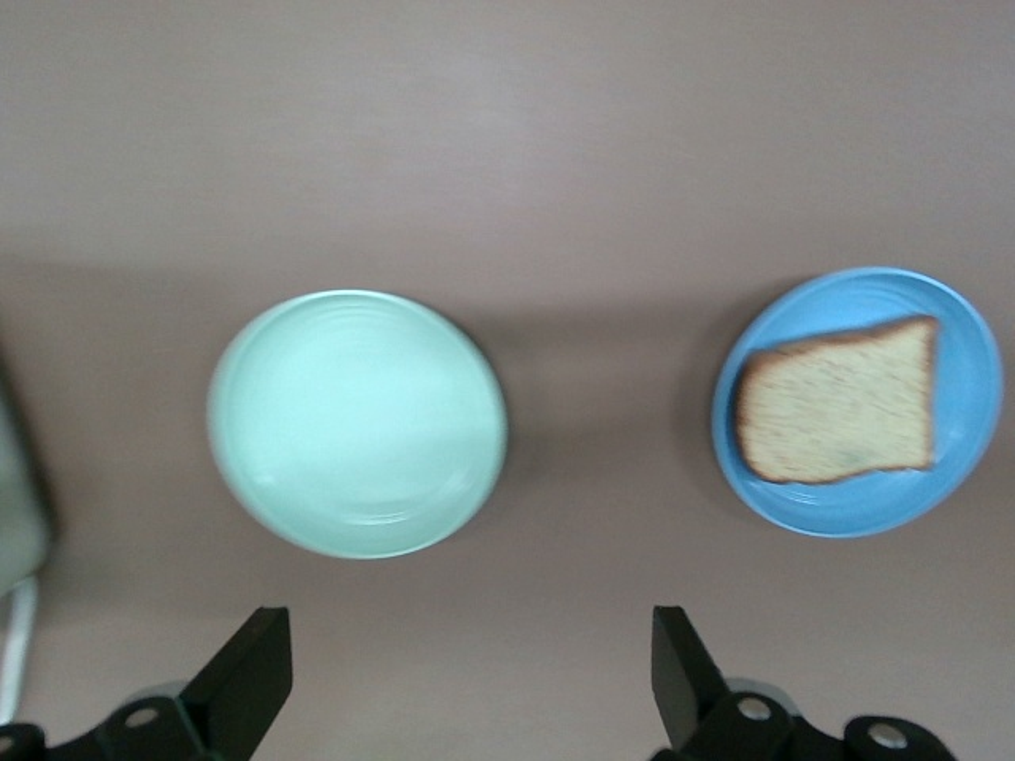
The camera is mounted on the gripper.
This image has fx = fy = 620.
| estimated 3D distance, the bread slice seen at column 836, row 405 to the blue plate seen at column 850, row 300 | 0.072 metres |
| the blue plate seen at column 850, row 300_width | 0.198 metres |
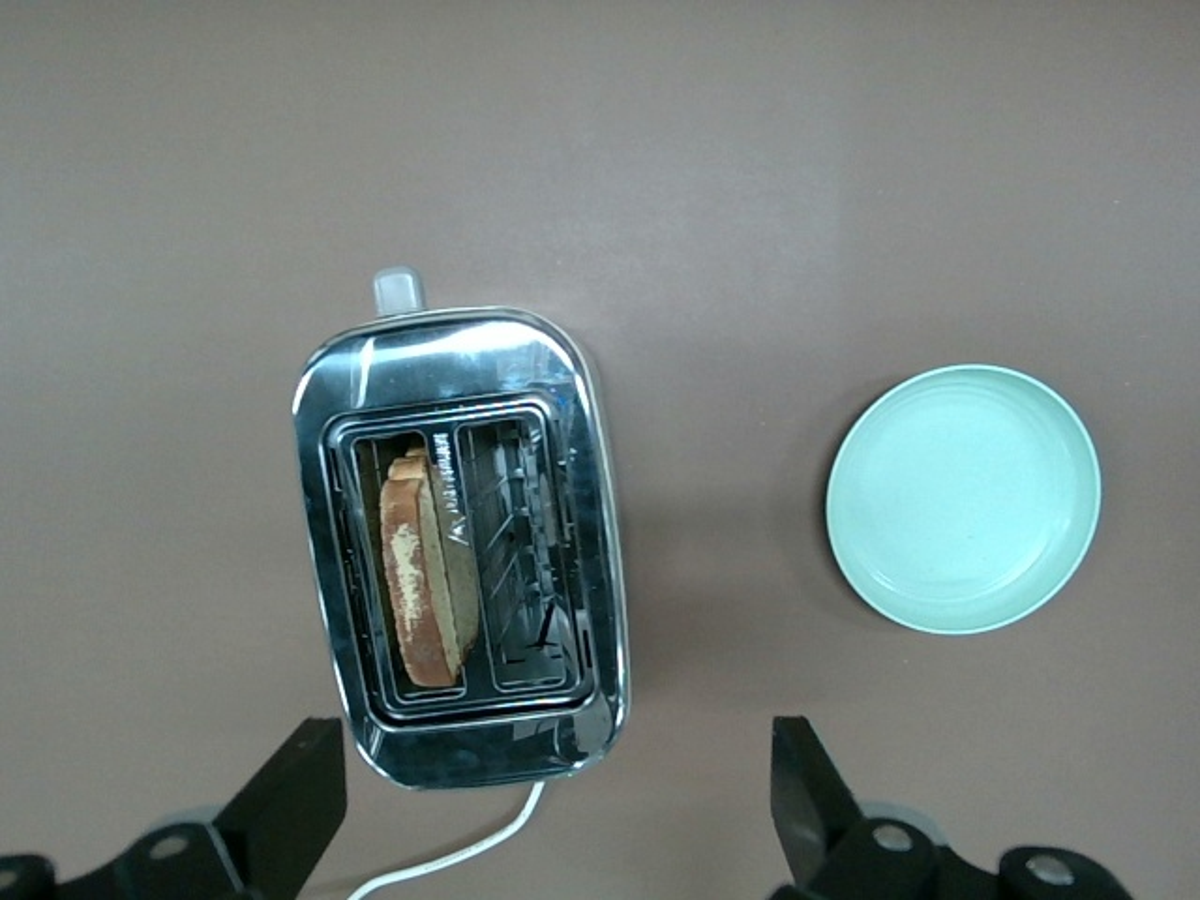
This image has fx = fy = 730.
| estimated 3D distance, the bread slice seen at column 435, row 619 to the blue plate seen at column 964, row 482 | 0.405 metres |
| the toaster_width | 0.154 metres |
